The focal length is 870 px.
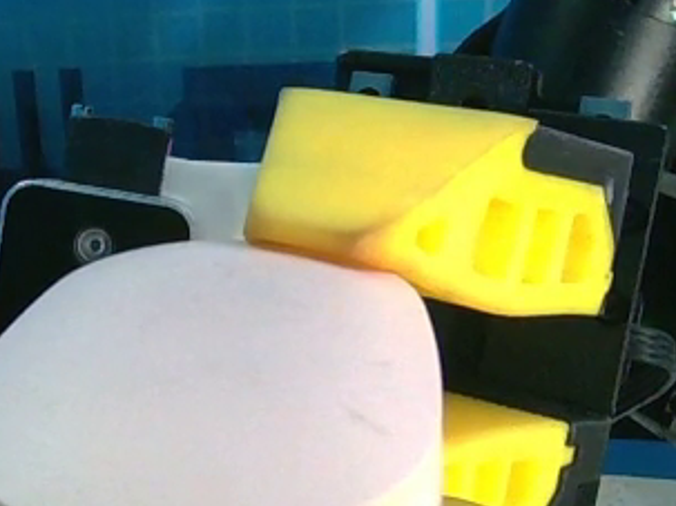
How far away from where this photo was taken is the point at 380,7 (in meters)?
0.660

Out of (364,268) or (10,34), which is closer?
(364,268)

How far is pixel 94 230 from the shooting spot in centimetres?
18.0

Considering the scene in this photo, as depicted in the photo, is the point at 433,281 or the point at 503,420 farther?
the point at 503,420

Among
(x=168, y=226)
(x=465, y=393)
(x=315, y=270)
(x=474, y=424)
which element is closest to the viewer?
(x=315, y=270)

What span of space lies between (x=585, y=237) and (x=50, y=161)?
2.149ft

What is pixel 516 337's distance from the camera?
0.534ft

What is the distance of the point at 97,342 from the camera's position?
7.4 cm

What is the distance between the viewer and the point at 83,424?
64mm

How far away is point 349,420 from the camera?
0.069 meters

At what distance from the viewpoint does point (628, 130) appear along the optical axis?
15.8 cm

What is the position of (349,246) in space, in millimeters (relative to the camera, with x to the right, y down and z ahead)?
(1, -1, 98)

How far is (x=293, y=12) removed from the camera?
665 millimetres

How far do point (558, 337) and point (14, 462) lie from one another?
0.118 meters

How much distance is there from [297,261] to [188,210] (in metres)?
0.095

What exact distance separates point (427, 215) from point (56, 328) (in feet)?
0.147

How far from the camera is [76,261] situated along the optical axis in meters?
0.180

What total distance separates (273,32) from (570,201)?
576 mm

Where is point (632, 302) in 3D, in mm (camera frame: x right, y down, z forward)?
(49, 8, 157)

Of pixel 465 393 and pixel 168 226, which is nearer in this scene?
pixel 465 393

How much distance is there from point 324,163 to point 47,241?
0.307 ft

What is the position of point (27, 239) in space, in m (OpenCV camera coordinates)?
(-0.066, -0.003, 0.178)

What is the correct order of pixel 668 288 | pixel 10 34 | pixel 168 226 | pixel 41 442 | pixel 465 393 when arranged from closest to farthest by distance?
pixel 41 442 < pixel 465 393 < pixel 168 226 < pixel 668 288 < pixel 10 34
